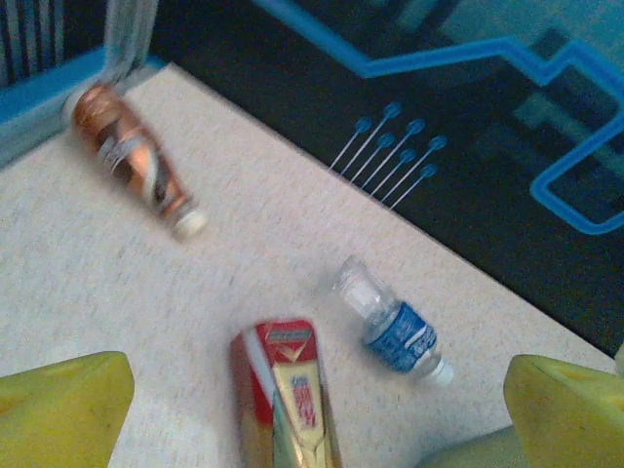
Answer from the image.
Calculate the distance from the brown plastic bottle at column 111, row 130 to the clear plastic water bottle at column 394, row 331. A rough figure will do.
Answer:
approx. 0.32 meters
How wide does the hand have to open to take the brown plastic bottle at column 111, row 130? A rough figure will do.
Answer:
approx. 0.05 meters
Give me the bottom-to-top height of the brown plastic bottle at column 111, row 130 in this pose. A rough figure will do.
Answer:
approx. 0.06 meters
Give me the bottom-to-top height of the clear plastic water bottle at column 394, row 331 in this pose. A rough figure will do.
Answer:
approx. 0.06 meters
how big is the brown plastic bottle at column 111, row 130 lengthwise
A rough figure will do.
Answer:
approx. 0.17 meters
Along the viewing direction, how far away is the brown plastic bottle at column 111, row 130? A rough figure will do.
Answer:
approx. 0.34 meters
